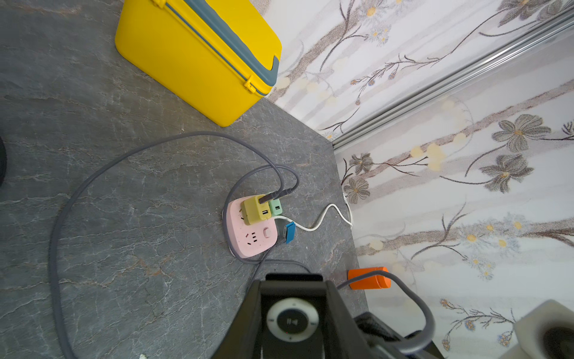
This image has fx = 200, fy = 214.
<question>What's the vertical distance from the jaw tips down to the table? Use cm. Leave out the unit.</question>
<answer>24.4</answer>
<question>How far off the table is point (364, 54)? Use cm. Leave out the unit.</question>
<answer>25.5</answer>
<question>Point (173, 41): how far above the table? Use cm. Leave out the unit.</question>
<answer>8.6</answer>
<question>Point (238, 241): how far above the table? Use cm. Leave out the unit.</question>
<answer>3.0</answer>
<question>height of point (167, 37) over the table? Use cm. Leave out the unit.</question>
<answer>8.4</answer>
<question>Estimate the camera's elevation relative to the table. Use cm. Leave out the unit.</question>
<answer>31.4</answer>
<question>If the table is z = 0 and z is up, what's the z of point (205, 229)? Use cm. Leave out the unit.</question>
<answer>0.0</answer>
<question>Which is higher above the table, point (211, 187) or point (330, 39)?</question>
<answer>point (330, 39)</answer>
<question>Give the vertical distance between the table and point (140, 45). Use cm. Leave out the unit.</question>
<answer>4.0</answer>
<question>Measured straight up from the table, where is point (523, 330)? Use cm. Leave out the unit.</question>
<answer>32.3</answer>
